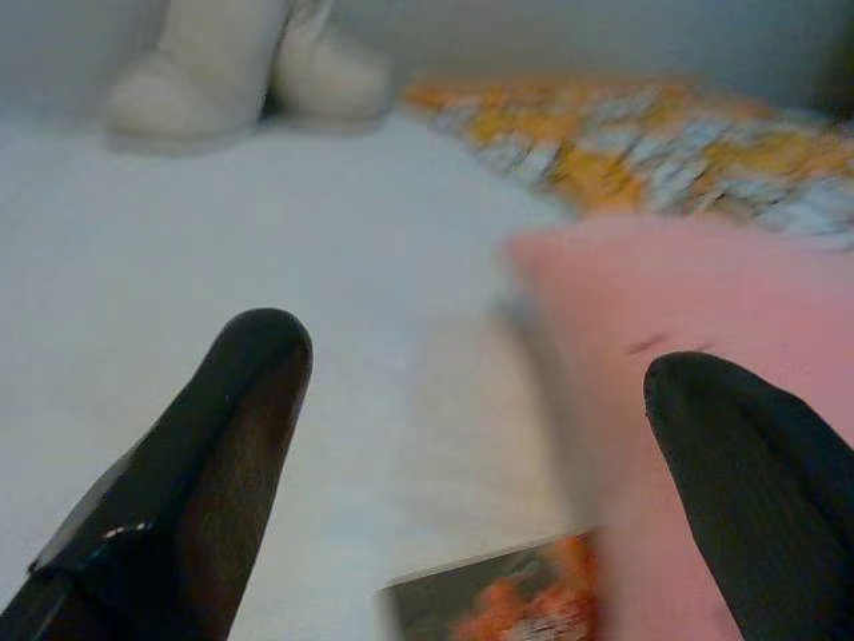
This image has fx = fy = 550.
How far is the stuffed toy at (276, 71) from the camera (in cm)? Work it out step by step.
True size ≈ 42.1 cm
Opposite edges: (130, 71), (392, 71)
Size in the image = 392 - 130 = 262 px
Distance = focal length · true size / size in the image = 550 · 42.1 / 262 = 88.4 cm
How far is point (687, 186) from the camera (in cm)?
74.8
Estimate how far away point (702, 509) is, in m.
0.09
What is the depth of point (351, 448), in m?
0.37
